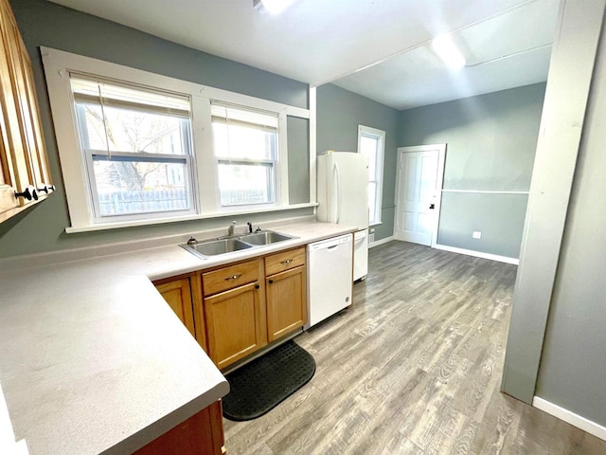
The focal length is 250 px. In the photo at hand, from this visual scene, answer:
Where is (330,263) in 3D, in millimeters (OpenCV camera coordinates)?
(267, 348, 2367)

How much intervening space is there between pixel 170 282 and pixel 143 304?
443 mm

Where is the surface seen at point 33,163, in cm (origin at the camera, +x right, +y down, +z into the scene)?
(-114, -27, 105)

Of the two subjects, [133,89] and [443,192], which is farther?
[443,192]

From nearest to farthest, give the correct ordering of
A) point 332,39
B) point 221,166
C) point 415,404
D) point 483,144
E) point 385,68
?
point 415,404 → point 332,39 → point 221,166 → point 385,68 → point 483,144

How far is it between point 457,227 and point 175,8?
4854mm

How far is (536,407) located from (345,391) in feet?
3.85

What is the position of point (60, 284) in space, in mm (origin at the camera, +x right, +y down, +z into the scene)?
(-1249, 295, 1275)

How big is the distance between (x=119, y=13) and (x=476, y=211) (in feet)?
16.6

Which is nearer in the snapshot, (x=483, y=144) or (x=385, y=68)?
(x=385, y=68)

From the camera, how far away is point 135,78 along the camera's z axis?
70.3 inches

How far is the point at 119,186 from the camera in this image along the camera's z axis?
1.87 metres

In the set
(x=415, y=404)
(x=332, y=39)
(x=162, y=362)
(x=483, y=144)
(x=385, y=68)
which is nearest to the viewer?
(x=162, y=362)

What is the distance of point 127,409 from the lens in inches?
22.5

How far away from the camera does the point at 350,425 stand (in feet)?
4.75

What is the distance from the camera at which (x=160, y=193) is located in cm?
205

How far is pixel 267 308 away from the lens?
1.97 meters

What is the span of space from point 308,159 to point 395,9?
1.58m

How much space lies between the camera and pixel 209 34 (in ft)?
6.05

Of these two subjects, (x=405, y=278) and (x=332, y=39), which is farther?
(x=405, y=278)

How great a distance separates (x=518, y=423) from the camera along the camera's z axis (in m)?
1.46

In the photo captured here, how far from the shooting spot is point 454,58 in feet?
8.96

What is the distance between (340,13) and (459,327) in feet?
9.03
